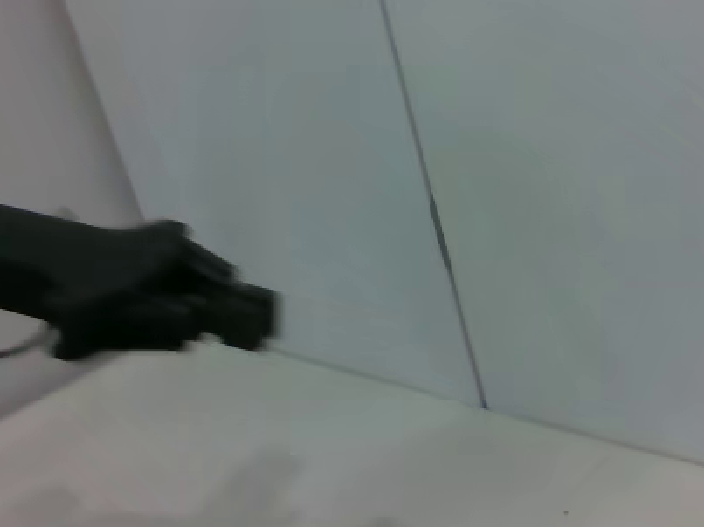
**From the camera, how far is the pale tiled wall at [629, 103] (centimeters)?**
around 53.0 centimeters

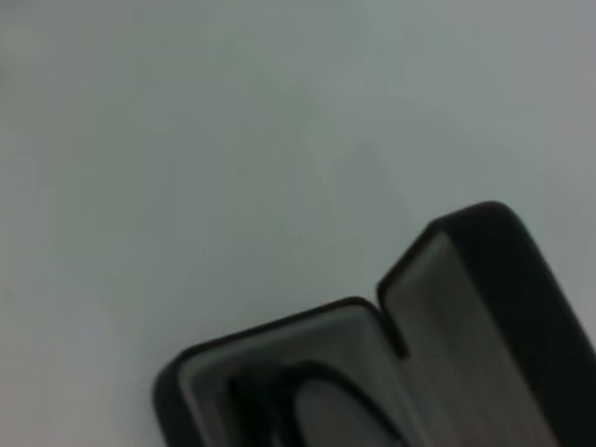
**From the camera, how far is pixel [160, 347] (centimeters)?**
around 23.5 centimeters

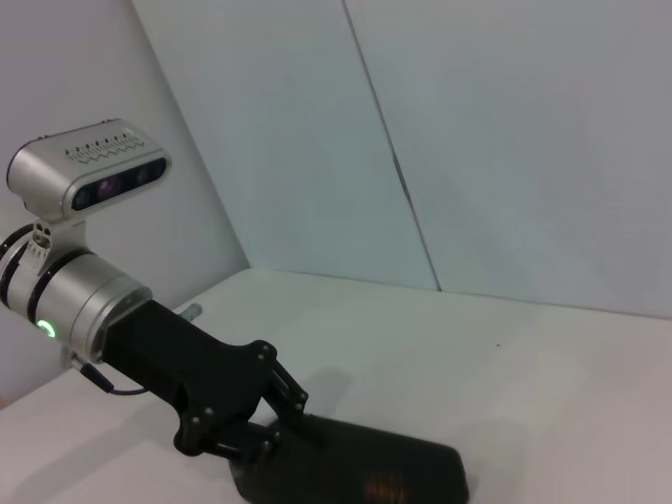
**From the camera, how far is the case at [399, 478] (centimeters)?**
around 40.4 centimeters

